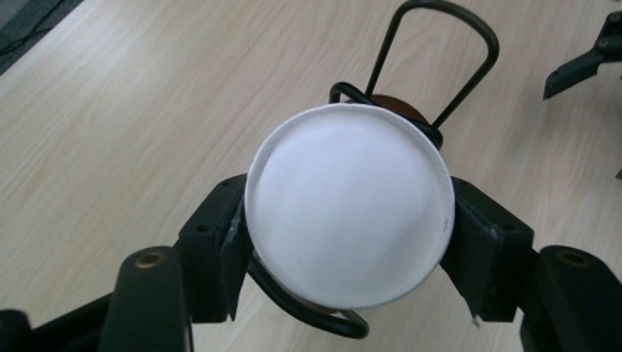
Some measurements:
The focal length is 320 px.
Of the point at (x=500, y=77) and the point at (x=332, y=116), which has the smaller depth? The point at (x=332, y=116).
For my depth test, please say which of the point at (x=203, y=60) and the point at (x=512, y=292) is the farther object. The point at (x=203, y=60).
Which is farther from the spot the photo was taken from, the point at (x=374, y=241) or the point at (x=282, y=33)? The point at (x=282, y=33).
What's the depth of the point at (x=593, y=153) in this frame? About 11.8 inches.
What's the as-the-crow-flies distance from the point at (x=374, y=241) to the point at (x=593, y=153)? About 13.2 inches.
